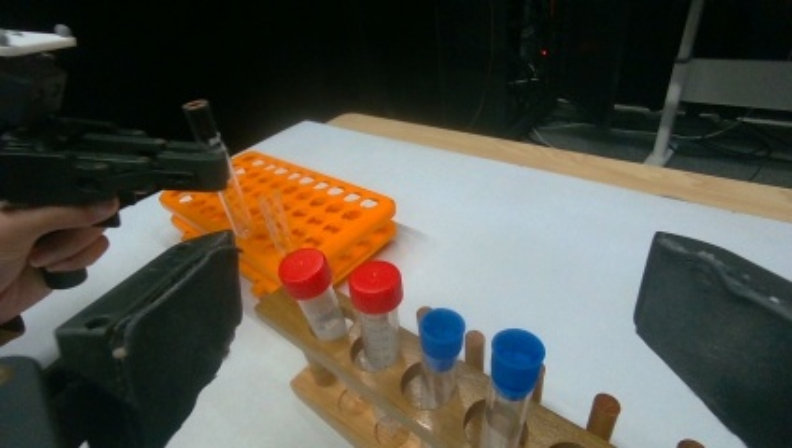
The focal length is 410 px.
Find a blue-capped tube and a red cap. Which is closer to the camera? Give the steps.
Blue-capped tube: pixel (518, 348), depth ≈ 13.0 cm
Red cap: pixel (374, 279), depth ≈ 15.5 cm
Comparison: 13.0 < 15.5
Closer: blue-capped tube
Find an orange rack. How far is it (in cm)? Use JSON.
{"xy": [327, 215], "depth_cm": 35.5}
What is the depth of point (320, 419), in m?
0.252
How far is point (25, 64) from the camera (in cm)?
22.1
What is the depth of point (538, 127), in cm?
200.9
